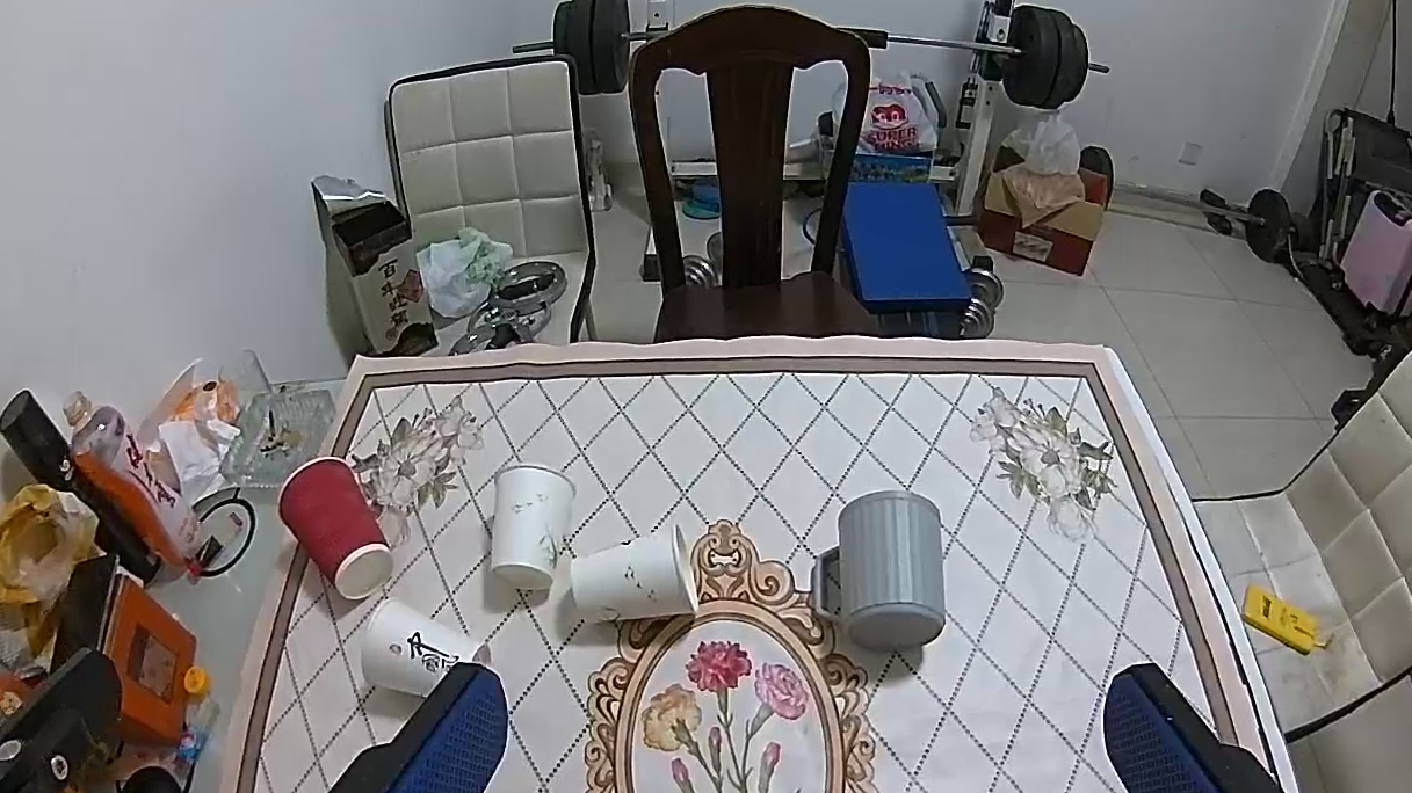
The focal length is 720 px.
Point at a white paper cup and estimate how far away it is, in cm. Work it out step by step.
Position in the image: (646, 579)
Edge pixels: (623, 545), (641, 617)
Span in the image = sqrt((641 - 623)^2 + (617 - 545)^2) = 74 px
Actual span ≈ 5.6 cm
Depth = focal length * actual span / span in the image = 720 * 5.6 / 74 = 54.5 cm
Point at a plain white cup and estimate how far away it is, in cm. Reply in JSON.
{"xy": [530, 526], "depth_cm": 54.1}
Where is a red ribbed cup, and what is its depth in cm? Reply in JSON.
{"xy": [324, 506], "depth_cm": 51.6}
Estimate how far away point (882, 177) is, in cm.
199.8
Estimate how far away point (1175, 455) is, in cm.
170.4
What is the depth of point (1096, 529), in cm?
63.8
